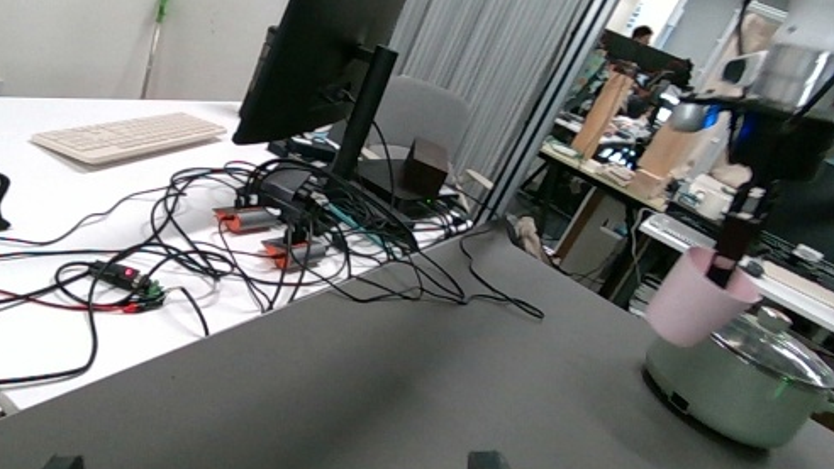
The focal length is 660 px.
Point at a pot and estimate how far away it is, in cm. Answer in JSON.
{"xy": [750, 380], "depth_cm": 97.0}
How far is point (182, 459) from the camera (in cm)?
59.4
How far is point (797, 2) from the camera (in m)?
0.566
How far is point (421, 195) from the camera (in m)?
1.397
